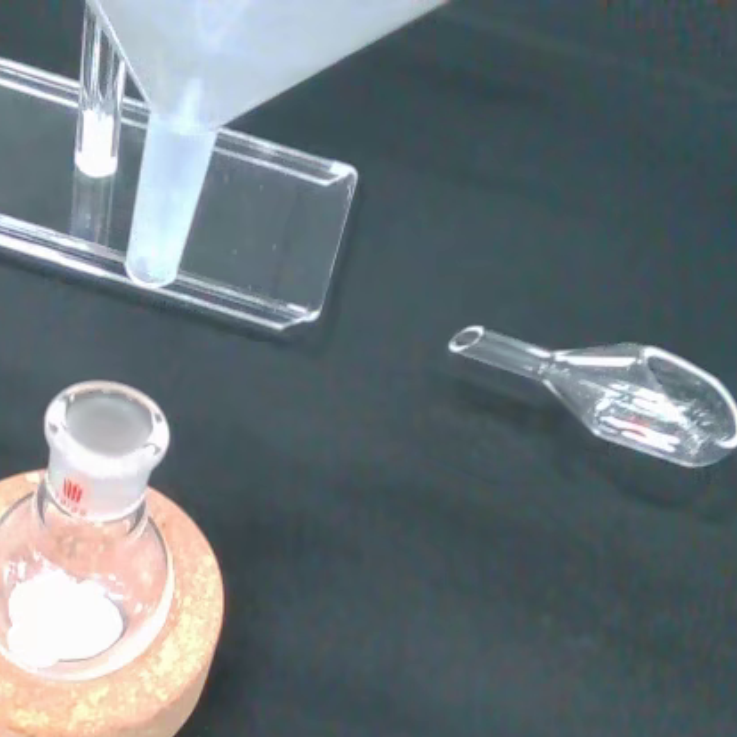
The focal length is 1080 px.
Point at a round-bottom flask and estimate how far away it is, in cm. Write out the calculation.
Position in the image: (73, 574)
Opposite edges: (20, 500), (173, 576)
Apparent span = sqrt((173 - 20)^2 + (576 - 500)^2) = 171 px
Actual span: about 4.3 cm
Distance = focal length * actual span / apparent span = 1080 * 4.3 / 171 = 27.2 cm
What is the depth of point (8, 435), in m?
0.341
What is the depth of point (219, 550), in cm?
33.2
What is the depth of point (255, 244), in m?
0.423
